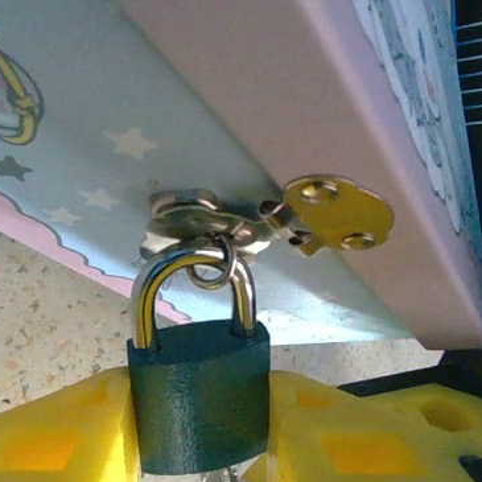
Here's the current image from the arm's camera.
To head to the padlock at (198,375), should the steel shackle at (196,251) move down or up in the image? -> Down
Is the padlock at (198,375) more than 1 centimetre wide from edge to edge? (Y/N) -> Y
